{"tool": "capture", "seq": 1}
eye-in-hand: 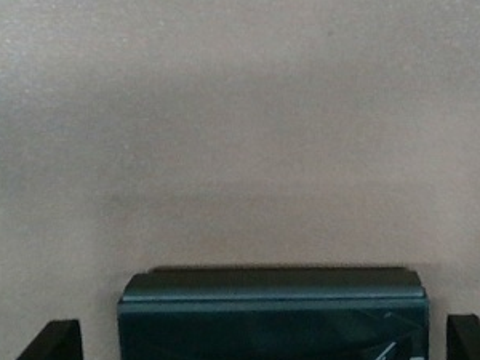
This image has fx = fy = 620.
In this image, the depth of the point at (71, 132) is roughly 157 mm.
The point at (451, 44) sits 140 mm from the camera.
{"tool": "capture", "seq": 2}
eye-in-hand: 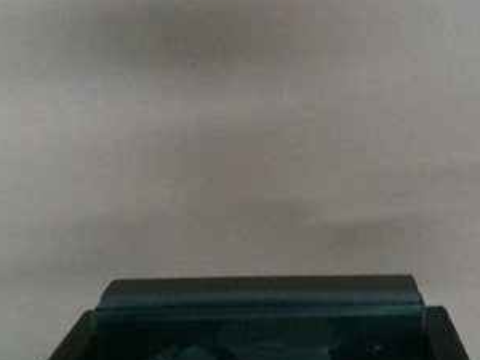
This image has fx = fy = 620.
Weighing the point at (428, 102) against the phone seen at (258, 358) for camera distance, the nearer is the phone seen at (258, 358).
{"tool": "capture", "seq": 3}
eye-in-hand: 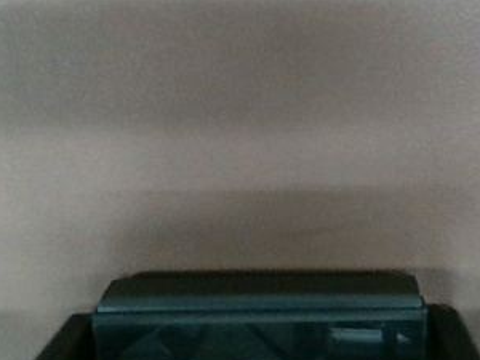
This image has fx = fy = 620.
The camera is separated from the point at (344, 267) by 146 mm.
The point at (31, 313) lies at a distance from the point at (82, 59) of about 63 mm.
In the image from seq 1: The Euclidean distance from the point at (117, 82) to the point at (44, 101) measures 19 mm.
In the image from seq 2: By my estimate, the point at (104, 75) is 214 mm from the camera.
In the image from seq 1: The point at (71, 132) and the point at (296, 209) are 59 mm apart.
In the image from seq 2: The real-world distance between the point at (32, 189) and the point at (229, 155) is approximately 72 mm.
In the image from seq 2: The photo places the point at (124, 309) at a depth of 142 mm.
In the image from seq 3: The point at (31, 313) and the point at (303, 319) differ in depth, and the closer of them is the point at (303, 319).
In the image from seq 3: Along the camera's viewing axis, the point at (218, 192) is 144 mm out.
